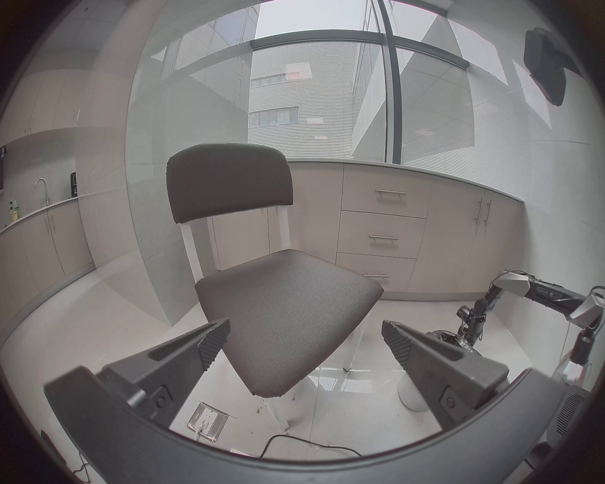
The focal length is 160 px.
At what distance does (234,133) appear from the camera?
102.1 cm

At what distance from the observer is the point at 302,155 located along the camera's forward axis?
1.182 metres

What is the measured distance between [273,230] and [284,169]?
40.6 cm

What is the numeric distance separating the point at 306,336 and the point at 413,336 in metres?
0.219

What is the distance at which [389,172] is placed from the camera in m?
0.664

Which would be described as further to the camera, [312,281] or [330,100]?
[330,100]

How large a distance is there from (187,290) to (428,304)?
1514 millimetres

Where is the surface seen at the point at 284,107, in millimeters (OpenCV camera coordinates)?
(-154, -1080, 1060)

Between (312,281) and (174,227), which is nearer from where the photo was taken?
(312,281)

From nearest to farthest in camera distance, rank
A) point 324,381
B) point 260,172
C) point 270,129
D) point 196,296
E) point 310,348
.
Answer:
point 310,348, point 260,172, point 324,381, point 196,296, point 270,129

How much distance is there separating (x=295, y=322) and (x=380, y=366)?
0.594 m

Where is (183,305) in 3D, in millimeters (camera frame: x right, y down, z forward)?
(-677, 347, 761)

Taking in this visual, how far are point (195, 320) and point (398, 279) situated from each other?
46.31 inches

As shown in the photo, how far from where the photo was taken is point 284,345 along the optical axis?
0.232 meters

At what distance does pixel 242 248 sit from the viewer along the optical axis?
945 millimetres

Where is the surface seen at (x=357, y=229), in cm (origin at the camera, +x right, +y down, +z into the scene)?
(27.1, -7.2, 79.8)

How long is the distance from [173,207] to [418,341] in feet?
1.552

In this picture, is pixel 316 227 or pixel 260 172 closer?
pixel 260 172

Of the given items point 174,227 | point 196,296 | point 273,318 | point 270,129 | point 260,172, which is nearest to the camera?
point 273,318

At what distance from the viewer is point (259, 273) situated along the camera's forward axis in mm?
442

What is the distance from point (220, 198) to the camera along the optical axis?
39.7 centimetres

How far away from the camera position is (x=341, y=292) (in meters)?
0.362

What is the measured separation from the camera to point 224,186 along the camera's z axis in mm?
397
